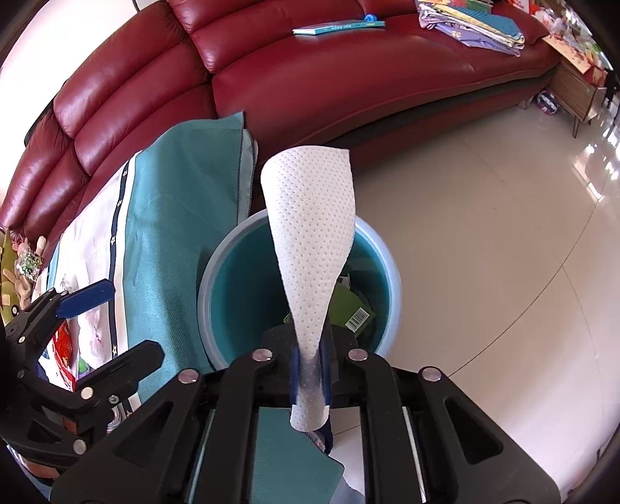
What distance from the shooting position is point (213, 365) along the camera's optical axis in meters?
0.226

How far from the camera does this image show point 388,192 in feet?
2.373

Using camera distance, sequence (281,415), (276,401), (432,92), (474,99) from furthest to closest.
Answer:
(474,99), (432,92), (281,415), (276,401)

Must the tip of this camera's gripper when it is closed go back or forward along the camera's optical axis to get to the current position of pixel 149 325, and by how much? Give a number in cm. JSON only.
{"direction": "forward", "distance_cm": 7.9}

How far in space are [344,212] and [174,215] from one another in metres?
0.267

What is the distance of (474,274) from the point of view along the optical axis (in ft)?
1.832

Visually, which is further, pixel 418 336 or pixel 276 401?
pixel 418 336

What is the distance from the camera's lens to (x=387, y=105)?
450 mm

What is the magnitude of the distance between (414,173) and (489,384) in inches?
27.86

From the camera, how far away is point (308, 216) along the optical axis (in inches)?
4.00

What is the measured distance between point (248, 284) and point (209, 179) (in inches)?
8.84

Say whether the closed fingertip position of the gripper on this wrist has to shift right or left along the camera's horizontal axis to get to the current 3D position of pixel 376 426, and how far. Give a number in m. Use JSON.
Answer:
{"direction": "right", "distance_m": 0.017}

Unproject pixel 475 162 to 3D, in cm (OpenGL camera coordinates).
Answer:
(62.7, 32.5, -67.8)

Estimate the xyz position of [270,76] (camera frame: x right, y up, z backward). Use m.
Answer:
(-0.090, 0.432, -0.474)

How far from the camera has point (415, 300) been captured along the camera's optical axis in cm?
58.5

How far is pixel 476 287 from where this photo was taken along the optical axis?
0.544 metres

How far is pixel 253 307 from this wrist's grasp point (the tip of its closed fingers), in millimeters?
255

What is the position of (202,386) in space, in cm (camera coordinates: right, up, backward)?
(-3.3, -4.4, -6.3)

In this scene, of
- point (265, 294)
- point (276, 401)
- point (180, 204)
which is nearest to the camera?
point (276, 401)

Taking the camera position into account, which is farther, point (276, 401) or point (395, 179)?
point (395, 179)

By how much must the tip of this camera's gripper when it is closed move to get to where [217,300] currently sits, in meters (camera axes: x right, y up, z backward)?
(-0.114, -0.027, -0.154)

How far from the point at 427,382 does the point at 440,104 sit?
0.715m

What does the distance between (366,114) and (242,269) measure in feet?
1.369

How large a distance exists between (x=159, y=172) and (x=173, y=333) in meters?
0.257

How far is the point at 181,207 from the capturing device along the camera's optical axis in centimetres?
30.7

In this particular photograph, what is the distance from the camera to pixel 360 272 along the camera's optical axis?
318 mm

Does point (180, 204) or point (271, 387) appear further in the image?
point (180, 204)
